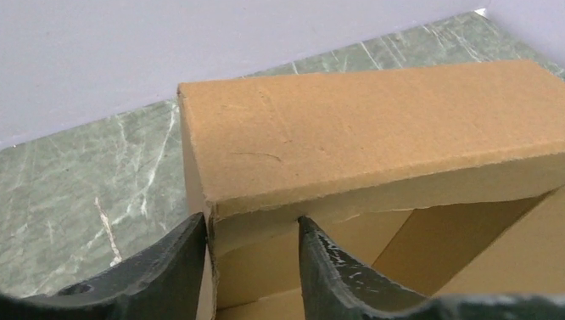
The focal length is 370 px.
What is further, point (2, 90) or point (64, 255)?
point (2, 90)

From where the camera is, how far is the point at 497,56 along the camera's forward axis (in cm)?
70.9

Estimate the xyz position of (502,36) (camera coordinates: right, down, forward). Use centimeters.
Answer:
(44.0, -24.5, 75.9)

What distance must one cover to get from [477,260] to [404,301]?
18.5cm

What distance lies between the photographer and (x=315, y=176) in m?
0.136

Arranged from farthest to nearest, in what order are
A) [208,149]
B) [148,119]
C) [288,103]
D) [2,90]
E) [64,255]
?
[148,119]
[2,90]
[64,255]
[288,103]
[208,149]

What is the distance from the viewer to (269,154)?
0.142 meters

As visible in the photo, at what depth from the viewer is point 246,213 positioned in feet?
0.416

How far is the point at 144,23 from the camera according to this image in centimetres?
42.9

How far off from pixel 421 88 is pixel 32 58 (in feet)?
1.302

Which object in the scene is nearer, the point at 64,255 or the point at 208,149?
the point at 208,149

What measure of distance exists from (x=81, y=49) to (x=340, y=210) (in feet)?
1.274

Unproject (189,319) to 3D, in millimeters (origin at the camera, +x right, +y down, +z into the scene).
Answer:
(-31, 54, 119)

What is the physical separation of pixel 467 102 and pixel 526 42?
0.786m

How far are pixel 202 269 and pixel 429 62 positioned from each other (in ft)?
2.081

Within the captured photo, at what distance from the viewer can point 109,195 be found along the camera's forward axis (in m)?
0.402

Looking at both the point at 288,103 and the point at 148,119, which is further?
the point at 148,119

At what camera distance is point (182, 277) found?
0.109 metres

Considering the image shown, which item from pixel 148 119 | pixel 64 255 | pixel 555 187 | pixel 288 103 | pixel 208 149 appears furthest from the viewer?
pixel 148 119

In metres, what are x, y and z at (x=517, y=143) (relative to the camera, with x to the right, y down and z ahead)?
(0.100, -0.007, 0.160)

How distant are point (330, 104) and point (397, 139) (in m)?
0.035

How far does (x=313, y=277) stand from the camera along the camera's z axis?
4.21 inches

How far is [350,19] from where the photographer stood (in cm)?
62.6
